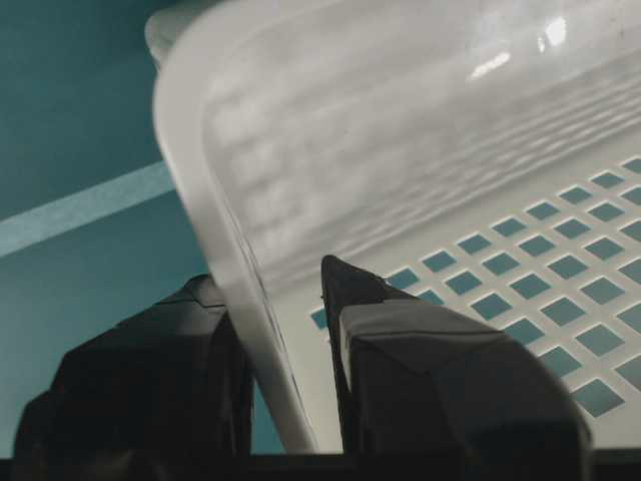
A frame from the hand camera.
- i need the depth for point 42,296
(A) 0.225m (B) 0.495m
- A
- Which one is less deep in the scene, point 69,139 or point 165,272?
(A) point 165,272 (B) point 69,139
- B
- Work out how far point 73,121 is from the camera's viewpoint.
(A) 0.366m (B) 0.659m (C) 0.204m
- C
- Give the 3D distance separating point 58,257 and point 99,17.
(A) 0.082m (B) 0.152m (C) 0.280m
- A
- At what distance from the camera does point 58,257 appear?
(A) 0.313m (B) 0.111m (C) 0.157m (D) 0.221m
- D
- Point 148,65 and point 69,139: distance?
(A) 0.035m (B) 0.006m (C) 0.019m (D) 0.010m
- A
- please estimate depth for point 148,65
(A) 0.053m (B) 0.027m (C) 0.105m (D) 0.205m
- D
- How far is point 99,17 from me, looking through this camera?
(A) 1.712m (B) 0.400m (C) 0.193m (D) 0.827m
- C
